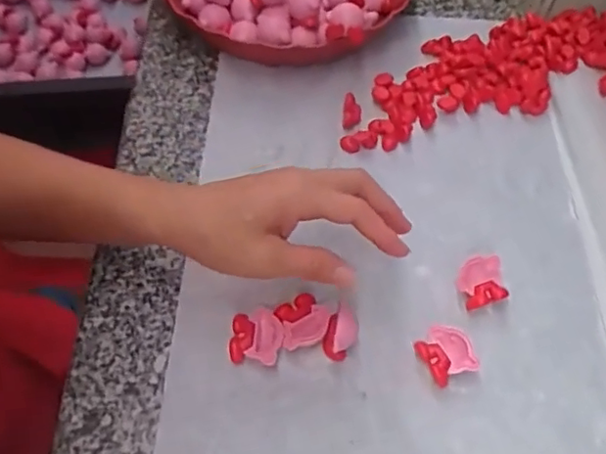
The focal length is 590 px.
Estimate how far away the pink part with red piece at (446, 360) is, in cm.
38.9
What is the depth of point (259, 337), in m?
0.38
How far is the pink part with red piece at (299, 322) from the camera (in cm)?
39.1
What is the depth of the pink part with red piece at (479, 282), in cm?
42.1
